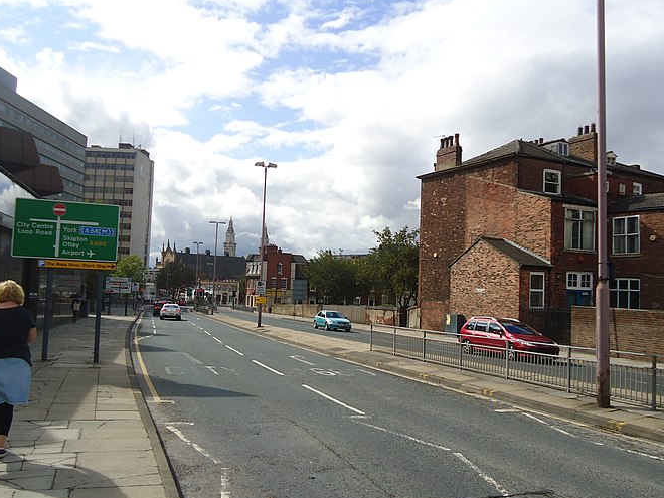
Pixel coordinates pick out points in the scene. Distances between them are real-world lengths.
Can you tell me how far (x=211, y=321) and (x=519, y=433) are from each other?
45.0m

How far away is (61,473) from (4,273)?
21.8 meters

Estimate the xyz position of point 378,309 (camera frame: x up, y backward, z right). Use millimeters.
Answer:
(-5780, -56015, 4476)

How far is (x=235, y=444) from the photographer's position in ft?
27.0

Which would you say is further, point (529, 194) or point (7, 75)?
point (7, 75)

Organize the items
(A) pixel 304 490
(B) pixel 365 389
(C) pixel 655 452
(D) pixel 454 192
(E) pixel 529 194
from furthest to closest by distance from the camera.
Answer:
(D) pixel 454 192
(E) pixel 529 194
(B) pixel 365 389
(C) pixel 655 452
(A) pixel 304 490

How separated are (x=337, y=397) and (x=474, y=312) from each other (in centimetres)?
2460

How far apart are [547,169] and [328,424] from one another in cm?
3254

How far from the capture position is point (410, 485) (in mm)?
6525

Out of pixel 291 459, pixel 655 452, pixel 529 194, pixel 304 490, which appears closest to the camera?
pixel 304 490

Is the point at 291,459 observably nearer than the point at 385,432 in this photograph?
Yes

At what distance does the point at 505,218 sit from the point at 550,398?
2545cm

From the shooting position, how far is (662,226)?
32654 millimetres

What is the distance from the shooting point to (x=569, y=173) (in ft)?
131

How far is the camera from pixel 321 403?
11818mm

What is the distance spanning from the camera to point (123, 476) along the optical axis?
6.23 m

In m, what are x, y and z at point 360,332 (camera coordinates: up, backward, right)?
(-6.09, -42.64, 2.09)

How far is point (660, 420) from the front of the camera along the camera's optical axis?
35.9 ft

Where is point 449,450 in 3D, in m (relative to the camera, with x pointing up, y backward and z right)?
(-2.85, -8.26, 1.66)

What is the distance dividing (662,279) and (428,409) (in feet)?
87.1

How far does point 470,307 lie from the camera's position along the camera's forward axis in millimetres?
36092

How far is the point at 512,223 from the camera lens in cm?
3665

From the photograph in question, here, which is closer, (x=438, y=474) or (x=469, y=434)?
(x=438, y=474)
